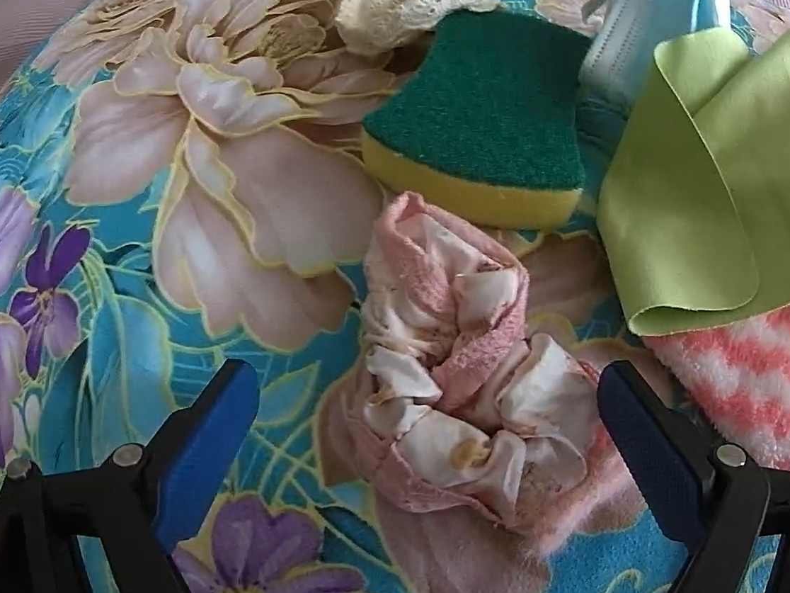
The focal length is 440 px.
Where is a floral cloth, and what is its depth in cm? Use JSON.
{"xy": [72, 196], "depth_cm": 16.7}
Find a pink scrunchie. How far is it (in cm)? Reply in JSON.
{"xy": [462, 394], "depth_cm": 10.7}
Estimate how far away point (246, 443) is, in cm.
11.6
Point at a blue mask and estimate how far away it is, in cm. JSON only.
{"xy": [660, 19], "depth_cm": 13.1}
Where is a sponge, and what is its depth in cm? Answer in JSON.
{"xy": [483, 132], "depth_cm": 13.7}
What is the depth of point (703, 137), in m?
0.12
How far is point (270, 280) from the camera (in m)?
0.15
